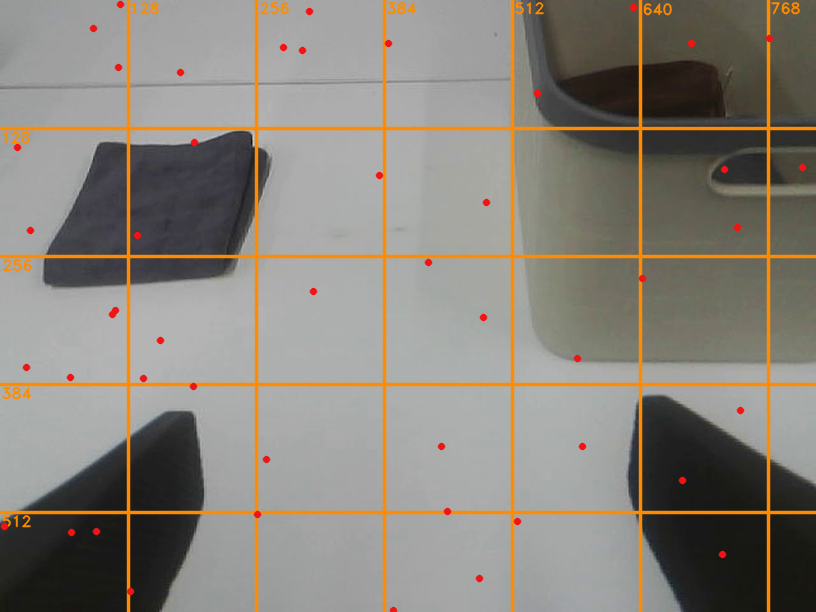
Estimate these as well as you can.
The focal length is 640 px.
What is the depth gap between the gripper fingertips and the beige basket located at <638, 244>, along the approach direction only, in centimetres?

22.4

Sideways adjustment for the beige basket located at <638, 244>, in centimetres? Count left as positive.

-12.7

